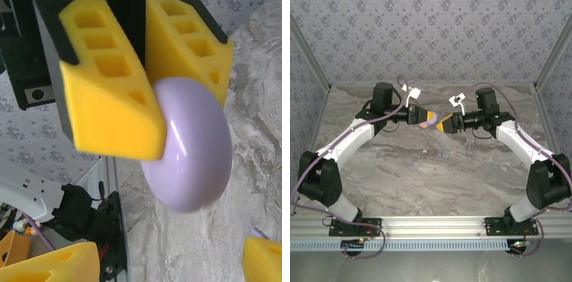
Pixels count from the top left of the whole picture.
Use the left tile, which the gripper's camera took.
Query: Could you tell me the side and height adjustment to line the gripper up with the rounded lilac charging case located at x=197, y=147?
Result: right by 0.008 metres; up by 0.040 metres
Query: i need the depth for the rounded lilac charging case located at x=197, y=147
Result: 0.078 metres
